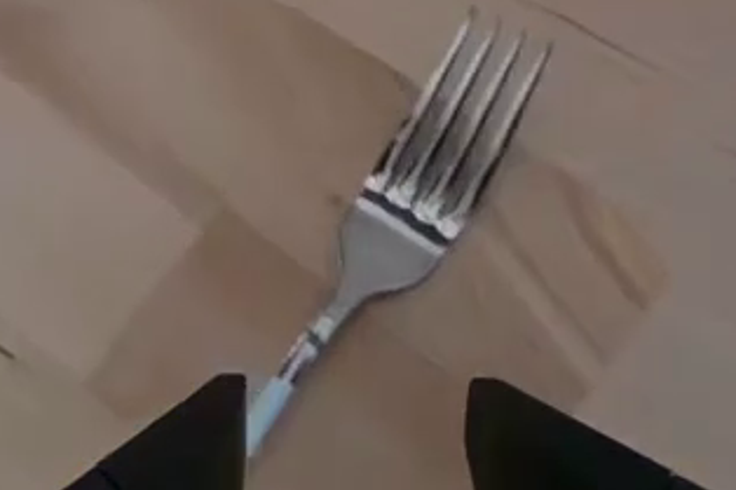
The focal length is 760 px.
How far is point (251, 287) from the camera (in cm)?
15.2
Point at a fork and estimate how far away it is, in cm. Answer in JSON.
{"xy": [409, 216], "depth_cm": 14.9}
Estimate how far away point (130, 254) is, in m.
0.158
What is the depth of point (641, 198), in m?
0.146
